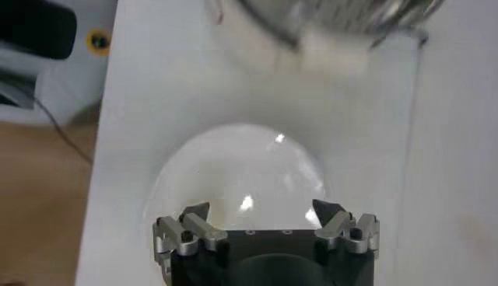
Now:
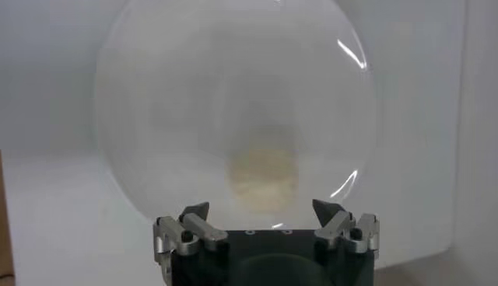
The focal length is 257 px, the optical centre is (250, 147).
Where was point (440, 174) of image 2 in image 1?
[379, 271]
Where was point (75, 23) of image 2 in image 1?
[144, 151]
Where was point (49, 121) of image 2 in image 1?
[116, 208]
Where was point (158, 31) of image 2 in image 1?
[192, 161]
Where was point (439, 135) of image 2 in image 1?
[380, 241]
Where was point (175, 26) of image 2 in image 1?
[203, 158]
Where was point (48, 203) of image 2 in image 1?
[104, 259]
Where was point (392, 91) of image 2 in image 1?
[346, 206]
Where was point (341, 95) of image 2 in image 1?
[307, 208]
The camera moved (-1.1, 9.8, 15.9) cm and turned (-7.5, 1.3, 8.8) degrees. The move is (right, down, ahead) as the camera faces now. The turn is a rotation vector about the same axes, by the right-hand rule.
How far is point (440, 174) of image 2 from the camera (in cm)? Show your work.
Same point in image 1: (379, 271)
Lens distortion: small
Corrected for the turn = (379, 271) rotated by (7.5, -1.3, -8.8) degrees = (380, 212)
Shift in x = 380 - 440 = -60 px
Pixels from centre = 380 - 250 = 130 px
Depth = (focal length * move right - pixels from centre * move ahead) / shift = (257 * (-1.1) - 130 * 15.9) / (-60) = (-282.7 - 2067) / (-60) = -2349.7 / (-60) = 39.2 cm
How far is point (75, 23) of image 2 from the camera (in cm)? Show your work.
Same point in image 1: (144, 151)
Lens distortion: small
Corrected for the turn = (144, 151) rotated by (7.5, -1.3, -8.8) degrees = (136, 134)
Shift in y = 134 - 23 = 111 px
Pixels from centre = 134 - 147 = -13 px
Depth = (focal length * move down - pixels from centre * move ahead) / shift = (257 * 9.8 - (-13) * 15.9) / 111 = (2518.6 - (-206.7)) / 111 = 2725.3 / 111 = 24.6 cm
